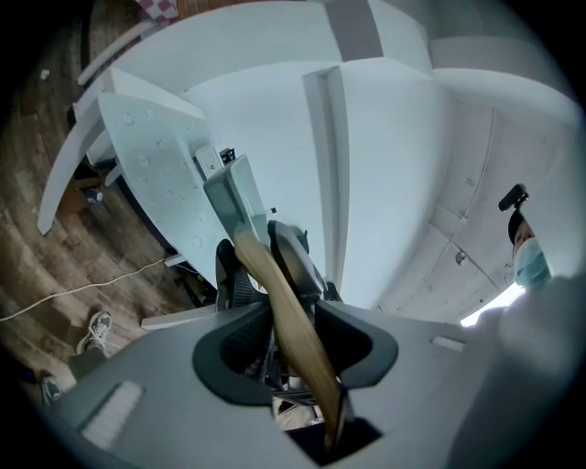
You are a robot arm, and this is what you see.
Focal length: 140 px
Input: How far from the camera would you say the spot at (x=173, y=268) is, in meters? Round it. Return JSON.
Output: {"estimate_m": 0.91}
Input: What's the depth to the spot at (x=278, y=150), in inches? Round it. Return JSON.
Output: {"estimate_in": 29}
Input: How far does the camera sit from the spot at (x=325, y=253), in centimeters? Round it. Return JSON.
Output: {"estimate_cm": 146}
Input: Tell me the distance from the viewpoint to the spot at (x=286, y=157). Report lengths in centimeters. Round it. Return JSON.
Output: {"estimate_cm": 78}
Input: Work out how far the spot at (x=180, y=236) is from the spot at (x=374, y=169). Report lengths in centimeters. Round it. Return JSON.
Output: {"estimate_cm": 110}
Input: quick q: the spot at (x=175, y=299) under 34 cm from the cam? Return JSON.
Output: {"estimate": false}
